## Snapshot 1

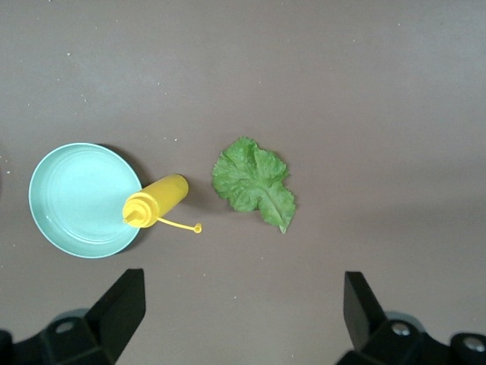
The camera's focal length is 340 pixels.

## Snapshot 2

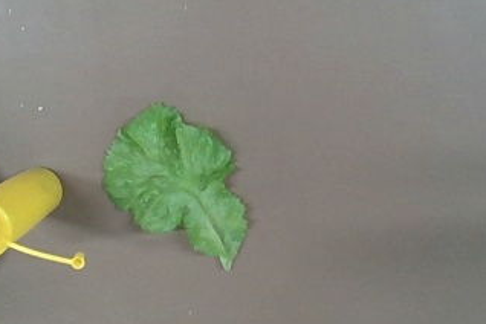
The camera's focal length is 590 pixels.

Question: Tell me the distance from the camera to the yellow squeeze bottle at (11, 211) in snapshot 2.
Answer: Approx. 0.454 metres

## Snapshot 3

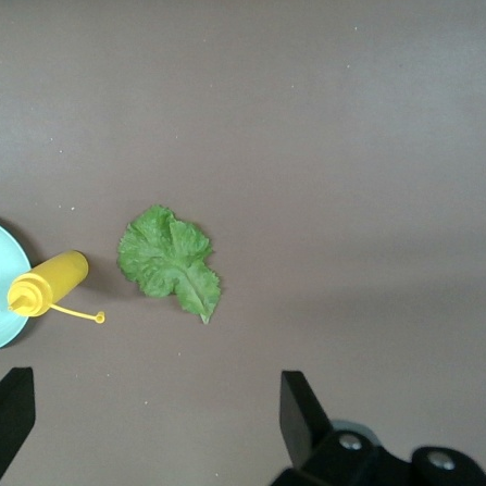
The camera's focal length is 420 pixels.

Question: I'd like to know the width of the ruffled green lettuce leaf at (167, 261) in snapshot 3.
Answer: Approx. 0.142 metres

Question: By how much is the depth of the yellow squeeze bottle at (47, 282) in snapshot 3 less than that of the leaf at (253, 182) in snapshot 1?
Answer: 0.114 metres

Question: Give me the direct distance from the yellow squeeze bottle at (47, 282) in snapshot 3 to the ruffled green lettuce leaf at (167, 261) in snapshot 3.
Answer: Approx. 0.168 metres

